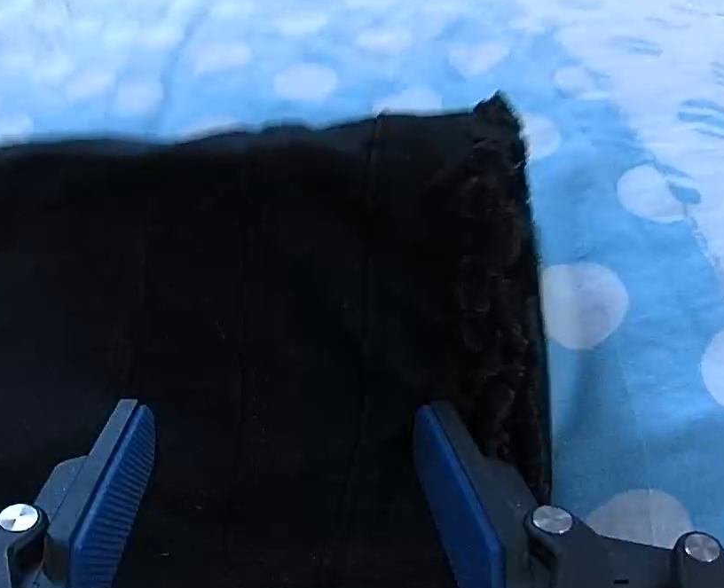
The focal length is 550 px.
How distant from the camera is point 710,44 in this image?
23.7 centimetres

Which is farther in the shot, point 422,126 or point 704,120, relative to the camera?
point 704,120

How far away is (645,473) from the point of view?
0.386 feet

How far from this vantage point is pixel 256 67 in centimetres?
26.4

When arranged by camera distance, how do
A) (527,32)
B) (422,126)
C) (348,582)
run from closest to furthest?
(348,582) → (422,126) → (527,32)

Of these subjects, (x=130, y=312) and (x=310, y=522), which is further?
(x=130, y=312)

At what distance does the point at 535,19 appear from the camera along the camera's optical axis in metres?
0.275

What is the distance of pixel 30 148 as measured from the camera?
0.560 ft

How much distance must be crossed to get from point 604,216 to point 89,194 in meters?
0.169

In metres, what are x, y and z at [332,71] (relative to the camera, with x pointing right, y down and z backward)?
(-0.013, -0.110, -0.255)

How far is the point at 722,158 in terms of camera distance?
0.562 feet

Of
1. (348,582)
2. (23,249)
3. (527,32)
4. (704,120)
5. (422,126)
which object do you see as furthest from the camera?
(527,32)

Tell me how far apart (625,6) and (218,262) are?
31.0 centimetres

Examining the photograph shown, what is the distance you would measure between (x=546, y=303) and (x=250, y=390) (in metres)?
0.086

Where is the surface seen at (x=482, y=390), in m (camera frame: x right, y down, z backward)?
(0.027, 0.021, -0.119)

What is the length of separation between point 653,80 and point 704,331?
0.454 feet

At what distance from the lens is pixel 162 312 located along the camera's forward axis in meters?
0.144

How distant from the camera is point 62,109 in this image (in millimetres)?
261

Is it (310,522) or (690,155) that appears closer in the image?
(310,522)

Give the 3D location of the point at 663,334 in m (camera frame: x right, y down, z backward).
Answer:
(0.085, 0.012, -0.137)

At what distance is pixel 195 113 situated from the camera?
242 millimetres

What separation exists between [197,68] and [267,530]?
0.244 m

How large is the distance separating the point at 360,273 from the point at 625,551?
3.46 inches
